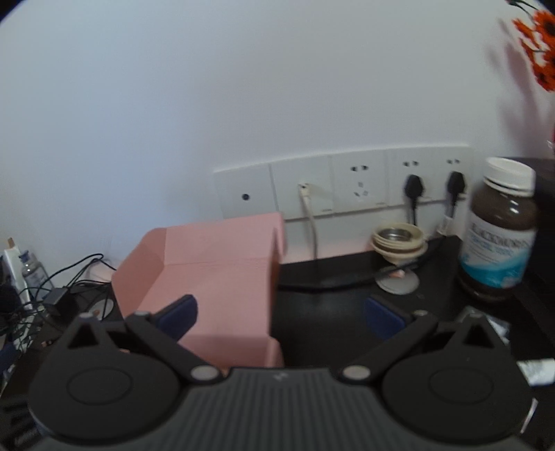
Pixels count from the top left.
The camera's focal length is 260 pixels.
Looking at the small stacked cup stand at (399, 243) and the brown pill bottle at (500, 229), the one further back is the small stacked cup stand.
The distance from the camera to the surface at (174, 74) comes out to 295 millimetres.
The camera is separated from the surface at (487, 193) by 213 millimetres.
In camera coordinates, the surface at (188, 323) has a depth of 109 millimetres.
